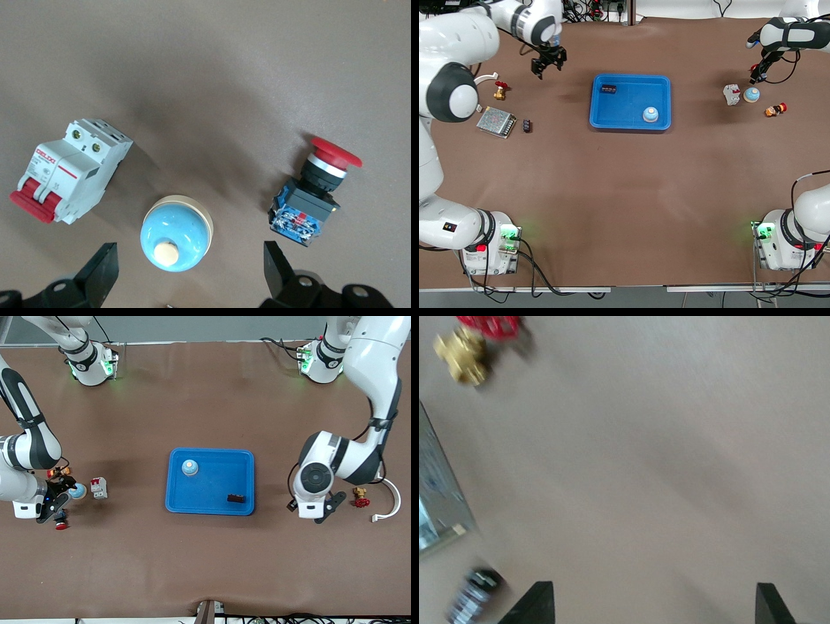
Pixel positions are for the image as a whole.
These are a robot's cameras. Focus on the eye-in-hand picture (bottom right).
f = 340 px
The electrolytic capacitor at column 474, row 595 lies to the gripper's left.
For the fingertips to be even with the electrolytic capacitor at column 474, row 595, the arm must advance 0.116 m.
